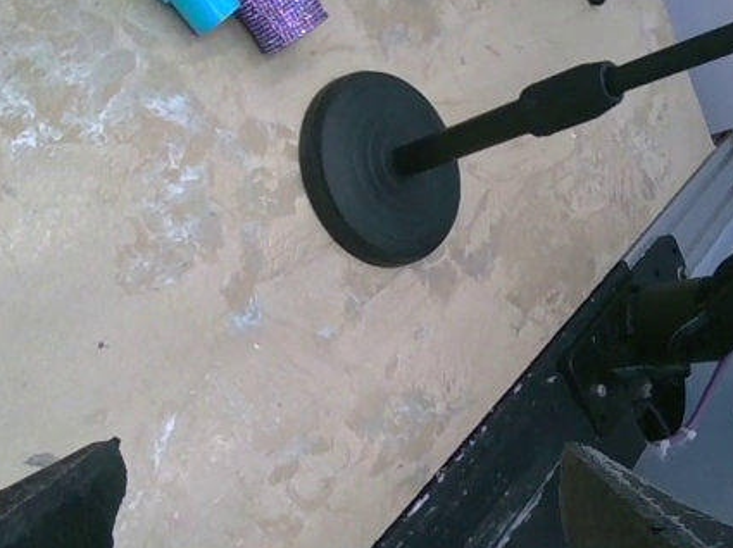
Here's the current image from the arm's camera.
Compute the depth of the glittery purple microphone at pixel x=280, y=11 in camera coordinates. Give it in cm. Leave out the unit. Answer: 35.1
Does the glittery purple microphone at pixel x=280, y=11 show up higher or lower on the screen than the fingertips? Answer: higher
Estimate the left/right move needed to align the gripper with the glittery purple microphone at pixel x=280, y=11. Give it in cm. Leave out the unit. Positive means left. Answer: 3.9
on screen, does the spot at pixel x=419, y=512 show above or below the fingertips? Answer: below
